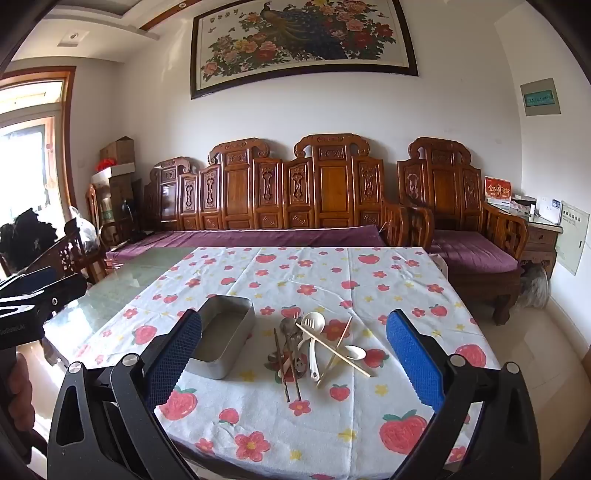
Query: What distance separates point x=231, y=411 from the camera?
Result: Close to 298 mm.
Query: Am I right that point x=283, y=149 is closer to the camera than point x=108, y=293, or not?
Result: No
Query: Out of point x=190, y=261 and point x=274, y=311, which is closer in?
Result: Point x=274, y=311 is nearer.
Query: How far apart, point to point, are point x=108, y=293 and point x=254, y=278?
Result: That's roughly 603 mm.
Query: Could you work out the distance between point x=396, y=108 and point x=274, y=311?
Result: About 1553 mm apart.
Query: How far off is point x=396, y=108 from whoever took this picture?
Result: About 1263 mm.
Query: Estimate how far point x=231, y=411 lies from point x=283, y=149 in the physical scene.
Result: approx 1601 mm
